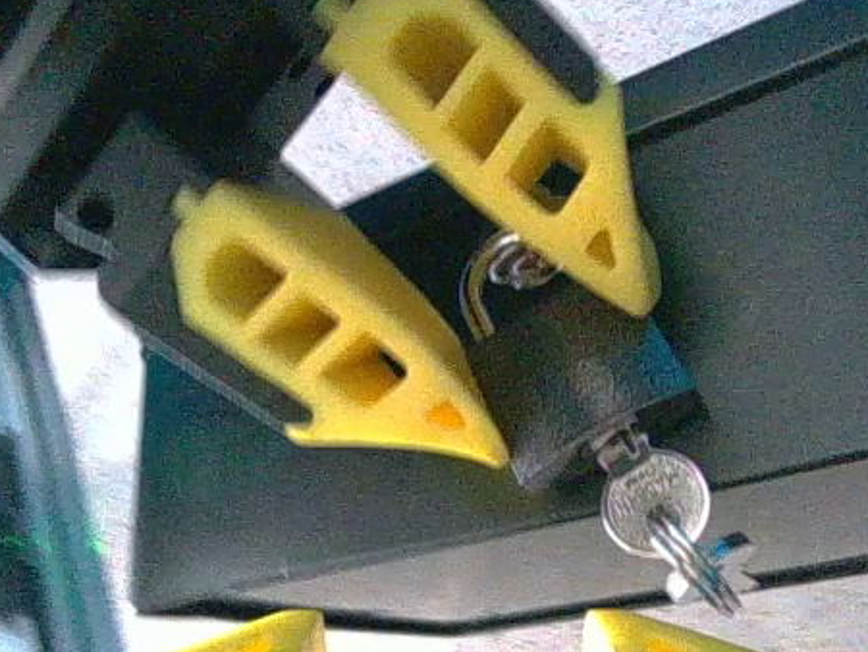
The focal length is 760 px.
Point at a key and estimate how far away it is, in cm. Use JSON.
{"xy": [656, 496], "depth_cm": 11.6}
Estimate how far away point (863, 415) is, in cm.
11.3
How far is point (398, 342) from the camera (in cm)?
11.7
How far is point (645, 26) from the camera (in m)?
0.387
